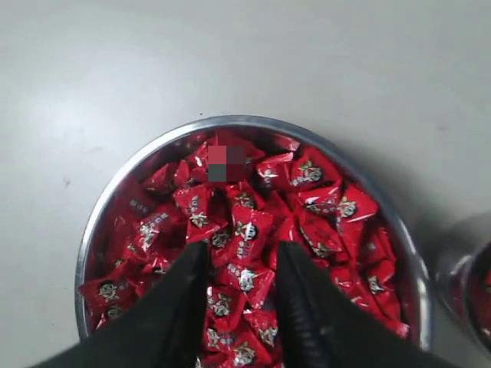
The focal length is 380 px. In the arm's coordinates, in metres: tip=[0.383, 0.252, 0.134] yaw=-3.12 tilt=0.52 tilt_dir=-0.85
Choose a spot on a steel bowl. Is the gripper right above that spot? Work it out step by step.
Steel bowl: pixel (161, 151)
Going straight down, the gripper lands at: (311, 225)
Offset right in the picture ~ -0.107 m
Offset up in the picture ~ 0.048 m
Picture right, in the arm's axes = (cos(yaw), sin(yaw)) = (cos(-3.12), sin(-3.12)) = (-1.000, -0.022)
Picture up, in the arm's axes = (-sin(yaw), cos(yaw)) = (0.022, -1.000)
Move = offset right * picture right + offset up * picture up = -0.107 * (-1.000, -0.022) + 0.048 * (0.022, -1.000) = (0.108, -0.046) m
New position = tip + move = (0.383, 0.252) + (0.108, -0.046) = (0.491, 0.206) m
Distance to move = sqrt(0.108**2 + (-0.046)**2) = 0.117 m
Lined up (within 0.02 m)? 0.117 >= 0.02, so no
